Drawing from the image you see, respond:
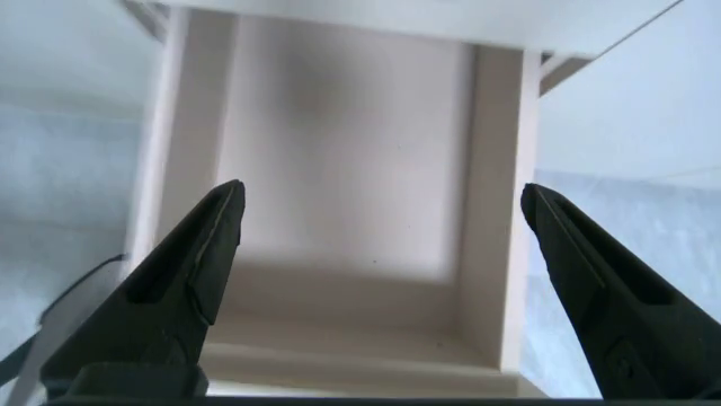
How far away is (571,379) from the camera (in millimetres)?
823

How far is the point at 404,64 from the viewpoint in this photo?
18.65 inches

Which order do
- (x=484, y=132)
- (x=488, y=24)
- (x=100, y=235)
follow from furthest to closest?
(x=100, y=235) > (x=484, y=132) > (x=488, y=24)

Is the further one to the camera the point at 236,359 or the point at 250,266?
the point at 250,266

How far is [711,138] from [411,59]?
0.43m

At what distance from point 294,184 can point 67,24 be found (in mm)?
273

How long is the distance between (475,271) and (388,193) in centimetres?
14.8

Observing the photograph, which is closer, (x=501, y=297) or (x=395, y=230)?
(x=501, y=297)

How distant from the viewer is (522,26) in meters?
0.28

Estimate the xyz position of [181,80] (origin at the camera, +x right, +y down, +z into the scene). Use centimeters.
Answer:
(-16.7, -11.6, 35.3)

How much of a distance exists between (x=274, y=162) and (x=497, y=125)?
10.73 inches

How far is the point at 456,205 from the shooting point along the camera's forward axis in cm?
49.0

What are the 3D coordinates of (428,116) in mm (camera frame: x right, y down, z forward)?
(95, -112, 484)

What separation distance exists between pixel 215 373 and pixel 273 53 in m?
0.37

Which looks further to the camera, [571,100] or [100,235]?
[100,235]

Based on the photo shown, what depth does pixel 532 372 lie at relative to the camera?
0.82m

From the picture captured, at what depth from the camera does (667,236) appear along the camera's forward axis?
0.86 m

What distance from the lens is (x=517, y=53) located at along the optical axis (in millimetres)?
344

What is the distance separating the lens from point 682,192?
0.87 metres

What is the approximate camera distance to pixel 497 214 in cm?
37.0

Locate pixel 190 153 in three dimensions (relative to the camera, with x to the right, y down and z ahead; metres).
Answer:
(-0.174, -0.050, 0.387)

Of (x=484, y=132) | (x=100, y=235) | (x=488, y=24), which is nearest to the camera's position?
(x=488, y=24)

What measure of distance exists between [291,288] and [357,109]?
0.25m
